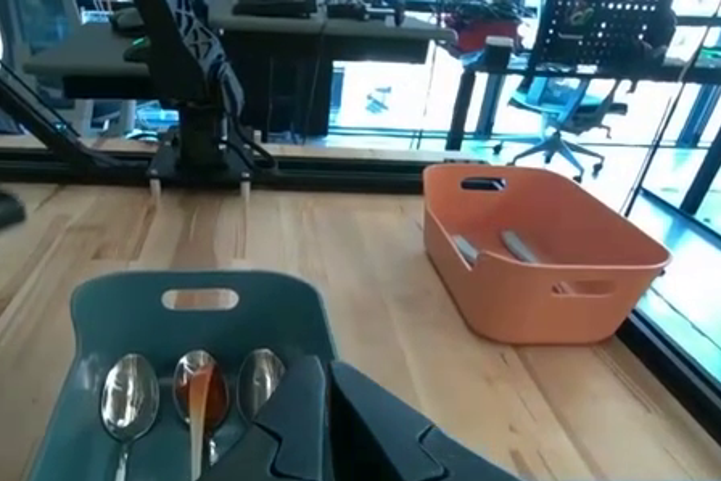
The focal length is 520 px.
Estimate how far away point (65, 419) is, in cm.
26.6
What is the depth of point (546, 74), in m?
2.03
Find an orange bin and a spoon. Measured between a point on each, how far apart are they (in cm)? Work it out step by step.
Orange bin: at (546, 295), depth ≈ 36.8 cm
Spoon: at (132, 383), depth ≈ 31.4 cm
Offset in the image plane ≈ 28.1 cm
Depth offset = 36.8 - 31.4 = 5.4 cm
Distance = √(offset in the image plane² + depth offset²) = √(28.1² + 5.4²) = 28.6 cm
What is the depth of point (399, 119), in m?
3.31
